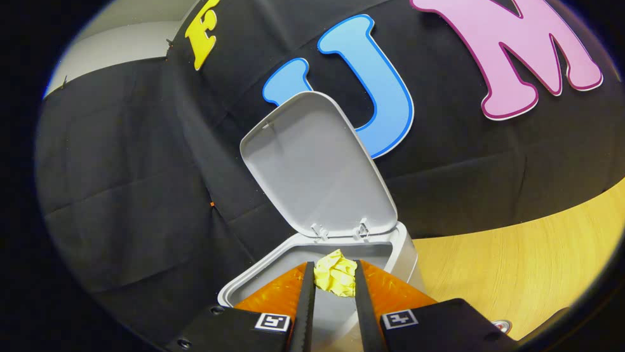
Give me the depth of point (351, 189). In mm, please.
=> 254
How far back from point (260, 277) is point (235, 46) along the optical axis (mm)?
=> 151
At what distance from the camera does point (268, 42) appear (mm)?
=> 387
